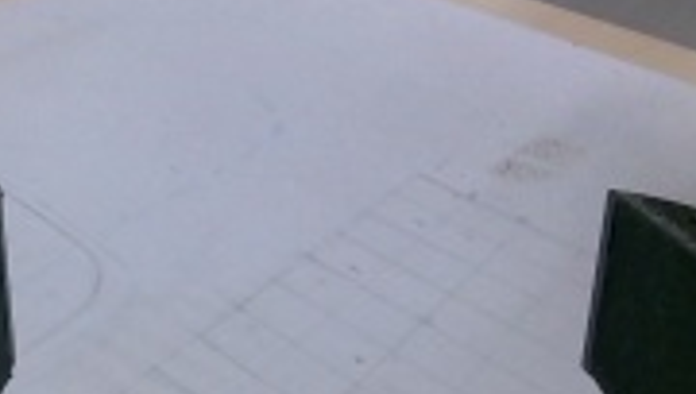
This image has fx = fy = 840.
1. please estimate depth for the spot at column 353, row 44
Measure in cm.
46.6
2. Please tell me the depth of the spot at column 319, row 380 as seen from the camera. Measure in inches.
10.0
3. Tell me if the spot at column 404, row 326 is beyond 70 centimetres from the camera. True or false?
False
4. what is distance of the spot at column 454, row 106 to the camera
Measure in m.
0.421
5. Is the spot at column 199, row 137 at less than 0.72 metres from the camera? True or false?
True
